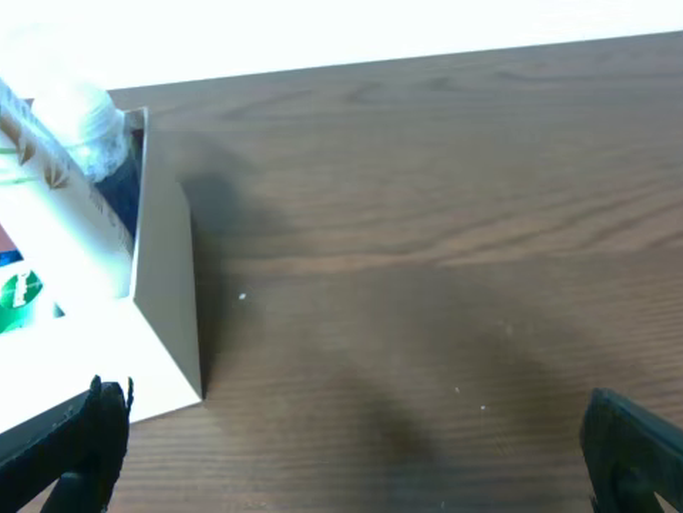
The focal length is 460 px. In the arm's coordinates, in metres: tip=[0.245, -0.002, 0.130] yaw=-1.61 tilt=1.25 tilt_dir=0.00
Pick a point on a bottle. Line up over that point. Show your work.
Bottle: at (74, 109)
Spot straight below the gripper: below the picture
Error right in the picture: about -0.157 m
Error up in the picture: about 0.195 m
Picture right, in the arm's axes = (cos(yaw), sin(yaw)) = (cos(-1.61), sin(-1.61)) = (-0.039, -0.999)
Picture up, in the arm's axes = (-sin(yaw), cos(yaw)) = (0.999, -0.039)
Move = error right * picture right + error up * picture up = -0.157 * (-0.039, -0.999) + 0.195 * (0.999, -0.039) = (0.201, 0.149) m
Target = tip + move = (0.245, -0.002) + (0.201, 0.149) = (0.446, 0.147) m
Length of the move = sqrt(0.201^2 + 0.149^2) = 0.250 m
Lined up before moving (within 0.02 m)? 0.250 >= 0.02, so no
